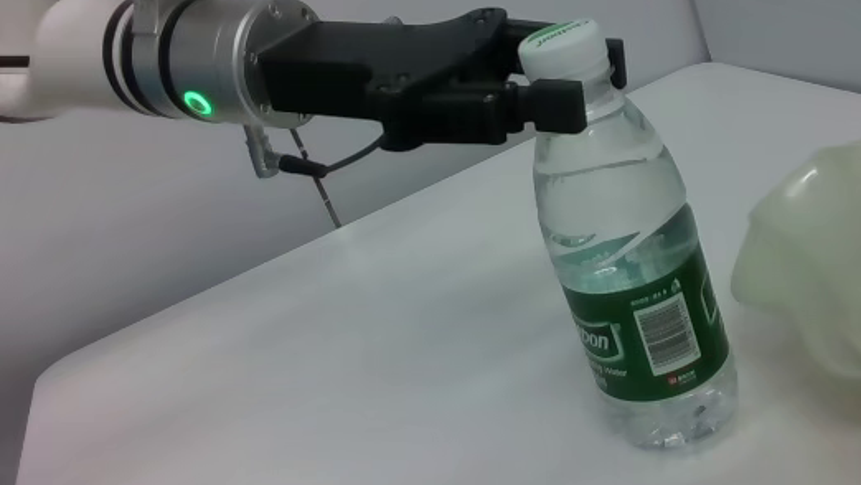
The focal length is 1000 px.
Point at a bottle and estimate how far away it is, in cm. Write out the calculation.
Location: (617, 223)
Edges: (555, 25), (686, 442)
Span in pixels = √((686 − 555)² + (442 − 25)²) = 437 px
True span ≈ 17.8 cm
Depth = focal length × true span ÷ span in pixels = 1000 × 17.8 ÷ 437 = 40.7 cm
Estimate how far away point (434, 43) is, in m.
0.371
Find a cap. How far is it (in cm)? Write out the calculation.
Location: (569, 50)
Edges: (522, 62), (606, 45)
Span in pixels = √((606 − 522)² + (62 − 45)²) = 86 px
True span ≈ 3.1 cm
Depth = focal length × true span ÷ span in pixels = 1000 × 3.1 ÷ 86 = 36.0 cm
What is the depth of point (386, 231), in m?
0.760
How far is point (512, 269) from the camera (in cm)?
63.1
